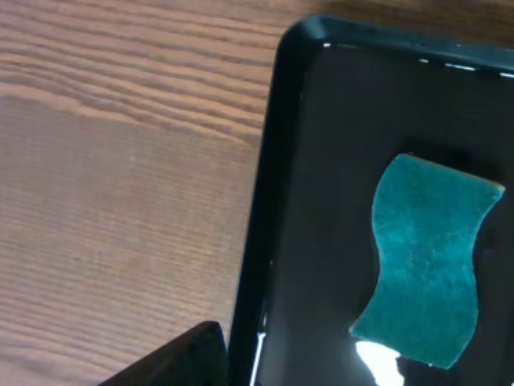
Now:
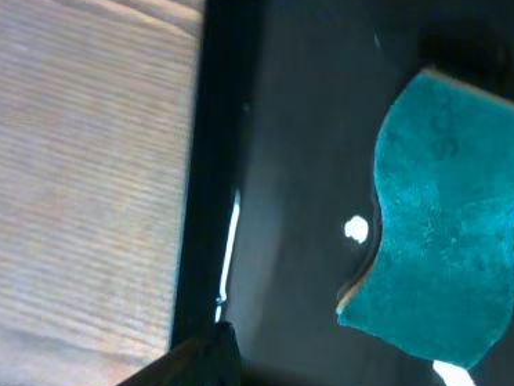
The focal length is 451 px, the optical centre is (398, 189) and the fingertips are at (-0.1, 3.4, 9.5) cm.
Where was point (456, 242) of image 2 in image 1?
[430, 265]
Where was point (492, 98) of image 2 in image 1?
[444, 167]
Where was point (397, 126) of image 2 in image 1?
[384, 189]
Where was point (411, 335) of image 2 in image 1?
[403, 341]
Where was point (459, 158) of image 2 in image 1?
[426, 206]
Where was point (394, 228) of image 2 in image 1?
[387, 261]
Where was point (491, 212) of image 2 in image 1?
[452, 243]
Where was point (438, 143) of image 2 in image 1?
[412, 197]
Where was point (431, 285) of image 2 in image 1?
[415, 300]
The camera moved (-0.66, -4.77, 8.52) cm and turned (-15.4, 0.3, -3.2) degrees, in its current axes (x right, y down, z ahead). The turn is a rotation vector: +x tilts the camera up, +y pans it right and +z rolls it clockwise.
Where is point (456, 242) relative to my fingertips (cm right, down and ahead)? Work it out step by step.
Same point in image 1: (430, 265)
Lens distortion: small
Corrected for the turn = (430, 265) rotated by (15.4, -0.3, 3.2) degrees = (426, 145)
Parallax in y = 145 - 242 = -97 px
Pixels from centre = 145 - 189 = -44 px
Depth = (focal length × move down - pixels from centre × move ahead) / parallax = (451 × (-4.77) - (-44) × 8.52) / (-97) = (-2151.27 - (-374.88)) / (-97) = -1776.39 / (-97) = 18.3 cm
Right of the camera = (x - centre x) × depth / focal length = (456 - 398) × 18.3 / 451 = 2.4 cm
Down from the camera = (y - centre y) × depth / focal length = (242 - 189) × 18.3 / 451 = 2.2 cm
Offset = (right, down, depth) - fingertips = (2.4, 2.2, 18.3) - (-0.1, 3.4, 9.5) = (2.5, -1.2, 8.8) cm
Between the fingers? no
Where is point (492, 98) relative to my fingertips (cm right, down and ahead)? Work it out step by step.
Same point in image 1: (444, 167)
Lens distortion: small
Corrected for the turn = (444, 167) rotated by (15.4, -0.3, 3.2) degrees = (449, 44)
Parallax in y = 44 - 98 = -54 px
Pixels from centre = 44 - 189 = -145 px
Depth = (focal length × move down - pixels from centre × move ahead) / parallax = (451 × (-4.77) - (-145) × 8.52) / (-54) = (-2151.27 - (-1235.4)) / (-54) = -915.87 / (-54) = 17.0 cm
Right of the camera = (x - centre x) × depth / focal length = (492 - 398) × 17.0 / 451 = 3.5 cm
Down from the camera = (y - centre y) × depth / focal length = (98 - 189) × 17.0 / 451 = -3.4 cm
Offset = (right, down, depth) - fingertips = (3.5, -3.4, 17.0) - (-0.1, 3.4, 9.5) = (3.6, -6.8, 7.5) cm
Between the fingers? no
